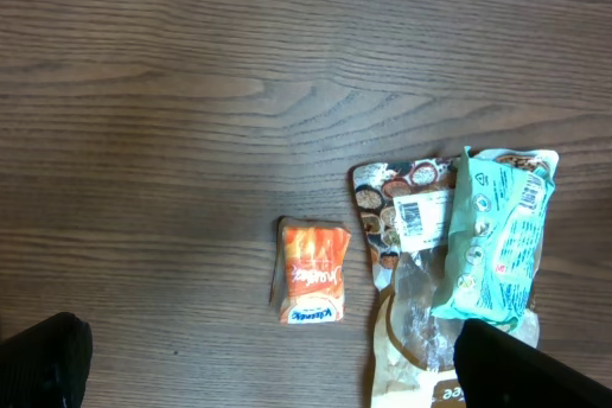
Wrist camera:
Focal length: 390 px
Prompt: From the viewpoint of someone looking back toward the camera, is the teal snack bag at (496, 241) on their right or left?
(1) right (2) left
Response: (2) left

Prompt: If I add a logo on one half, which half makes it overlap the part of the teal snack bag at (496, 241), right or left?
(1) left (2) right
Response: (2) right

